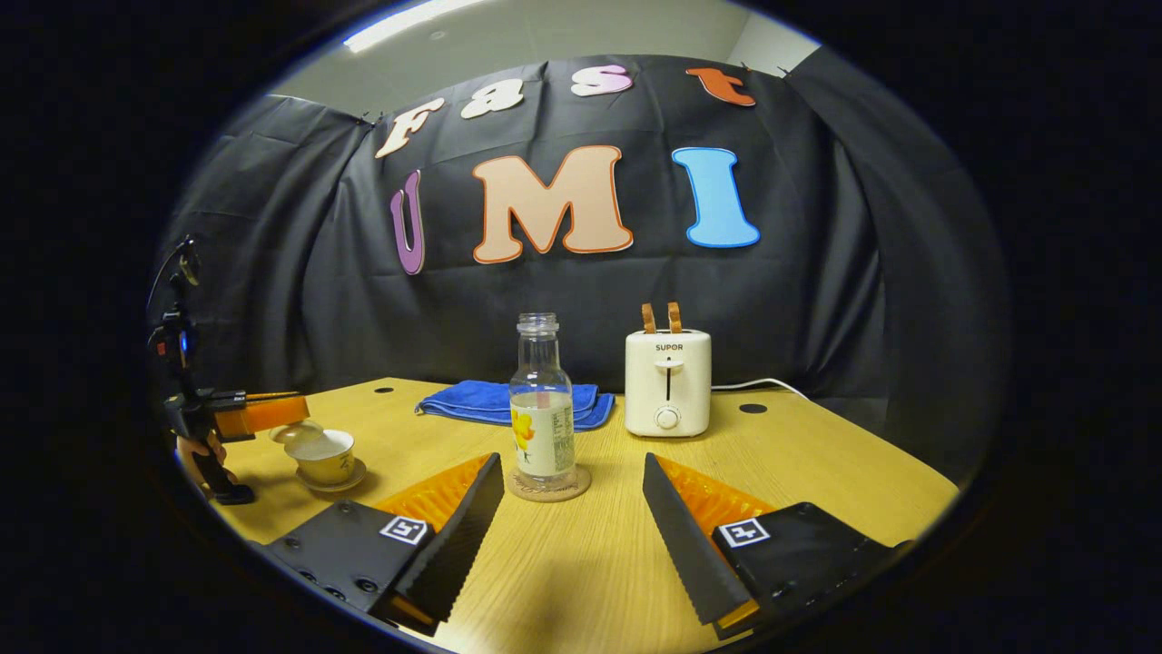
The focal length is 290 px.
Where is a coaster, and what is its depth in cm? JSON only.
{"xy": [538, 496], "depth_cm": 21.1}
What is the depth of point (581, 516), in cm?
18.6
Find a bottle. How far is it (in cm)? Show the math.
Position in the image: (538, 384)
Opposite edges: (511, 403), (571, 400)
Size in pixels = sqrt((571 - 511)^2 + (403 - 400)^2) = 60 px
True size: about 4.7 cm
Distance = focal length * true size / size in pixels = 290 * 4.7 / 60 = 22.7 cm
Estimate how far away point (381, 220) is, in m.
0.65
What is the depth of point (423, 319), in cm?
62.8
